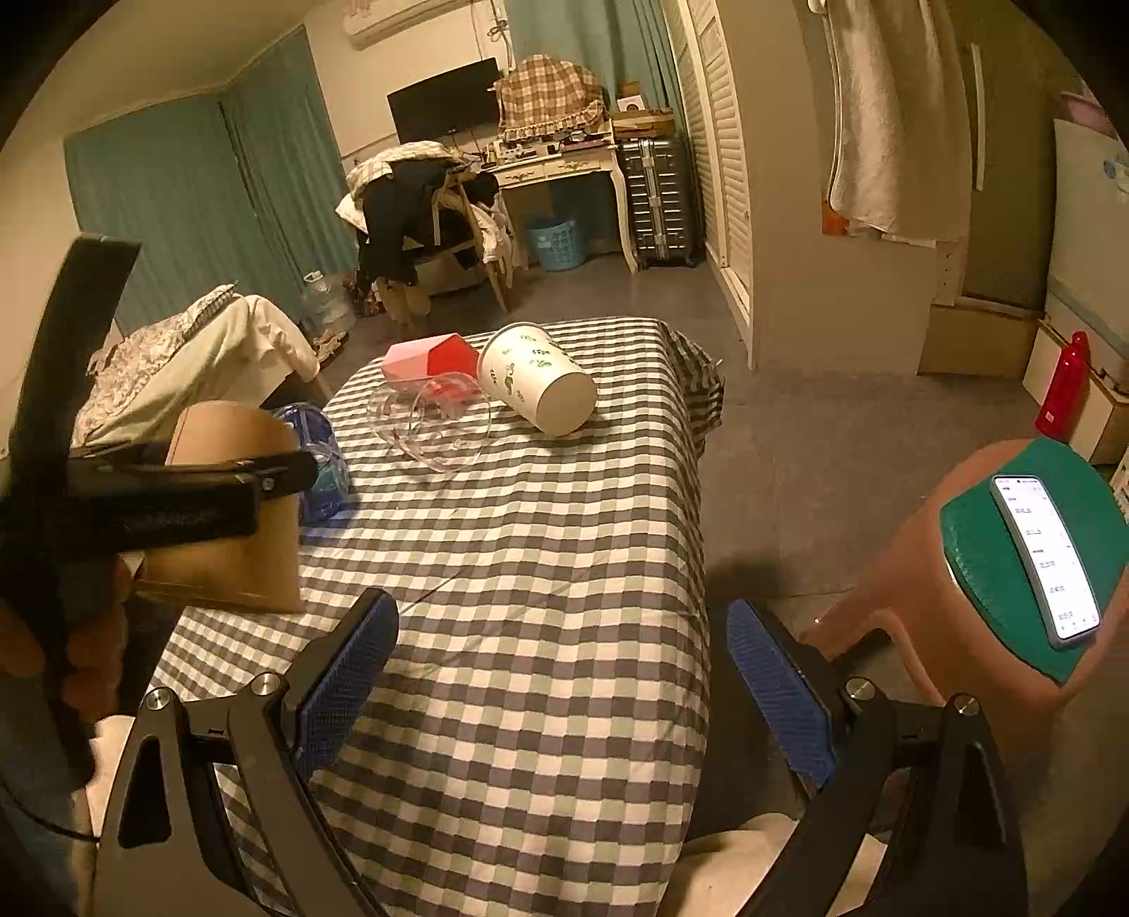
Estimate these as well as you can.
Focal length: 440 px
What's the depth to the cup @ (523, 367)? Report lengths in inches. 12.2 in
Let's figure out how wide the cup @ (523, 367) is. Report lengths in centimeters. 5.5 cm
